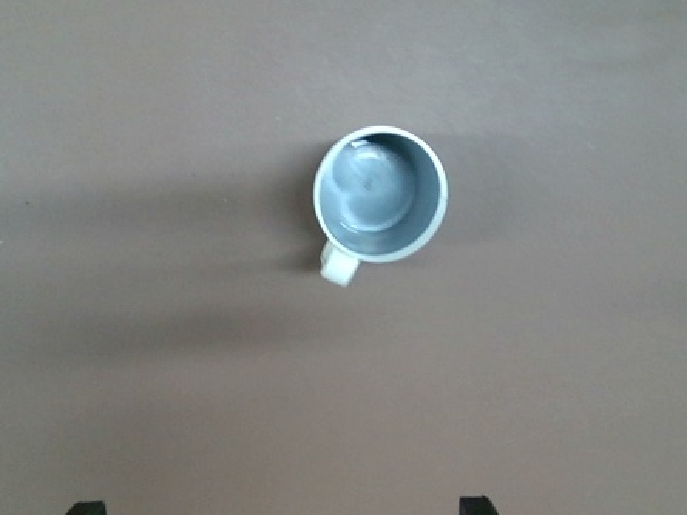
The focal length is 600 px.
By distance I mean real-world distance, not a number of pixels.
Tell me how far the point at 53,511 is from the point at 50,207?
0.895 feet

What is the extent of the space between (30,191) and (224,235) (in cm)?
15.3

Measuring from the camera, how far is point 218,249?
0.470 metres

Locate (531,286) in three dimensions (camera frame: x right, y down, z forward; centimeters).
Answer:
(15.1, 2.3, 48.3)

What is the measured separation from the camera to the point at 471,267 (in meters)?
0.479

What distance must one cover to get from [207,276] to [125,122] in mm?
132

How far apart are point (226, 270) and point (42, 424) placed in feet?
0.696

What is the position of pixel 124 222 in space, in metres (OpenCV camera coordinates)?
(-0.171, -0.027, 0.463)

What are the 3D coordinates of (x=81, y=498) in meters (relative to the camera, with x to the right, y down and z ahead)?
(-0.233, 0.214, 0.509)

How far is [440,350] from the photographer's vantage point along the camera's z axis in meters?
0.492

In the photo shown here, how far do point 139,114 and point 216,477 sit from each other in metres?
0.308

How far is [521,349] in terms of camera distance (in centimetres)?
49.3

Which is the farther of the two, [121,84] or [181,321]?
[181,321]

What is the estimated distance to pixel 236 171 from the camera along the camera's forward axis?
1.504 feet

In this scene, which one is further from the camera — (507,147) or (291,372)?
(291,372)

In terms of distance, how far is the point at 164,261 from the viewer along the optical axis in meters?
0.470

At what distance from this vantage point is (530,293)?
484 millimetres

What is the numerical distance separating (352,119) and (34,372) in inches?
13.09

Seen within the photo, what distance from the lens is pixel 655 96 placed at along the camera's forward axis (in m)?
0.457

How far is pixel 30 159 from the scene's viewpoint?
0.451 meters

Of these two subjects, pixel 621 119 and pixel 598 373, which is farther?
pixel 598 373
